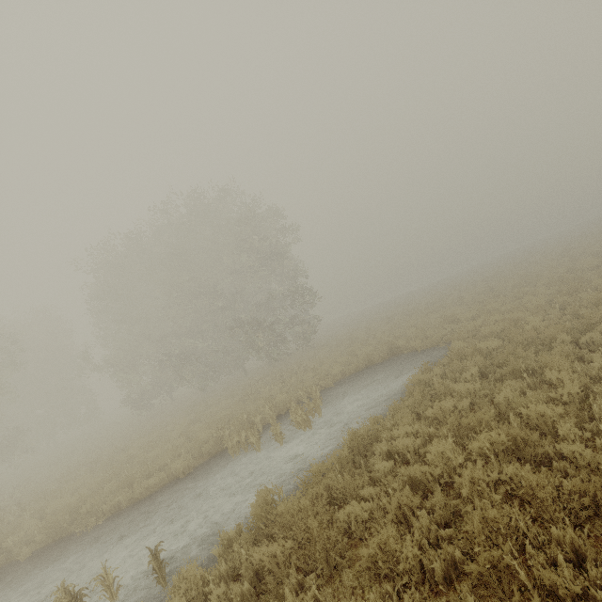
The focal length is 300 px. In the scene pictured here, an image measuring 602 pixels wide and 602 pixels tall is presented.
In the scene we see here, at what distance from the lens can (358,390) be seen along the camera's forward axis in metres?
12.4

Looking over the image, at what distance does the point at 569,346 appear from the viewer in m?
7.28

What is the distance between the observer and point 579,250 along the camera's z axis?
2231 centimetres

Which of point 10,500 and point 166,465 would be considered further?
point 10,500

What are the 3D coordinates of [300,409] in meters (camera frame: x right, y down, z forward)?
(-0.02, 3.73, 10.34)

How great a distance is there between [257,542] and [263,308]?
20561 mm

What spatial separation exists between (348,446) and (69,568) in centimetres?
789

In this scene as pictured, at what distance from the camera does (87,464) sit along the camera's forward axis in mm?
17297

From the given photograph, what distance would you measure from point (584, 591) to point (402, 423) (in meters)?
3.97

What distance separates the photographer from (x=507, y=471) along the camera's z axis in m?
4.48

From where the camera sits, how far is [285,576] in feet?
14.9

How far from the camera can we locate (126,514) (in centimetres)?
945

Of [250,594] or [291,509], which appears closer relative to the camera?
[250,594]

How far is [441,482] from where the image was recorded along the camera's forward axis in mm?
4965

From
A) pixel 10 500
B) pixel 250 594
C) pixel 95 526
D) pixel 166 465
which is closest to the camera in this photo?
pixel 250 594

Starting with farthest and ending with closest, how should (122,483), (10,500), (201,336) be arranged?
1. (201,336)
2. (10,500)
3. (122,483)

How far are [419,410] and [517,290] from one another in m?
12.3

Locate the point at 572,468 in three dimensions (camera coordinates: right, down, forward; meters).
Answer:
(3.87, 2.40, 4.30)

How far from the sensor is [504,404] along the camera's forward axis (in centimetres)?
606

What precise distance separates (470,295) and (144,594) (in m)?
21.3

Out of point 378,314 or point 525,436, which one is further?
point 378,314

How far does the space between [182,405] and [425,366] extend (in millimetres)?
21731

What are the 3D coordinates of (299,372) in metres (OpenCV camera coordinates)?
(-0.08, 4.19, 17.75)
